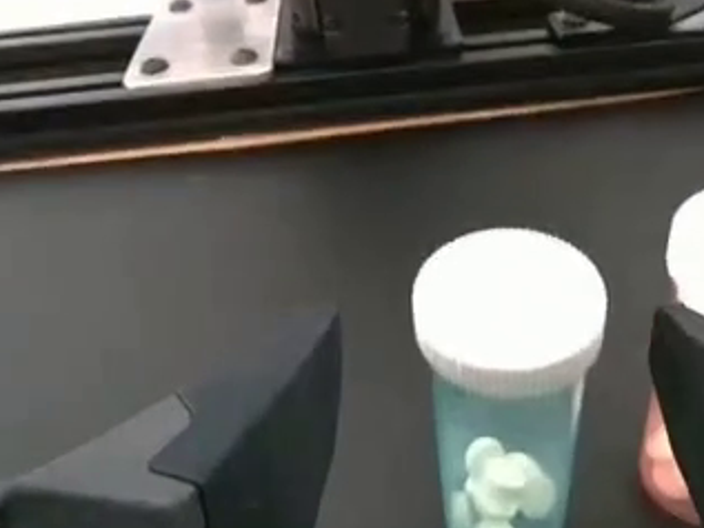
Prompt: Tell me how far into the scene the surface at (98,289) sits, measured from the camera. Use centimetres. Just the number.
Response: 19.7

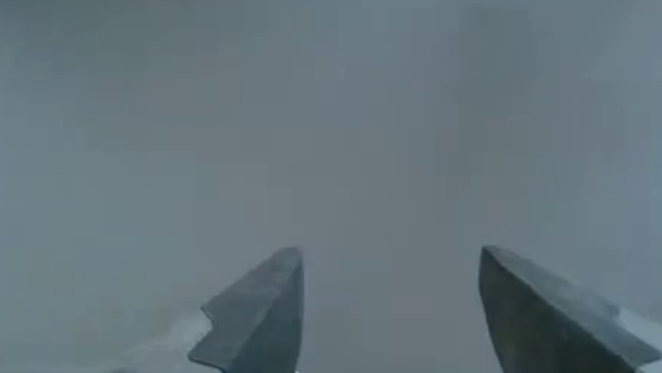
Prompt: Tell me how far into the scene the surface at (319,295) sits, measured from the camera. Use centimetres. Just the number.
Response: 23.9

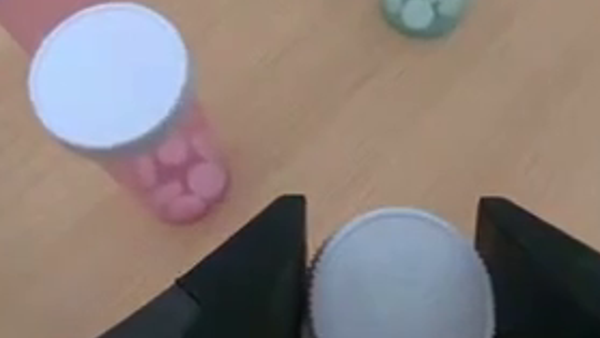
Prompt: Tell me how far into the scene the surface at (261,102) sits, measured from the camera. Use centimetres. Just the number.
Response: 16.7

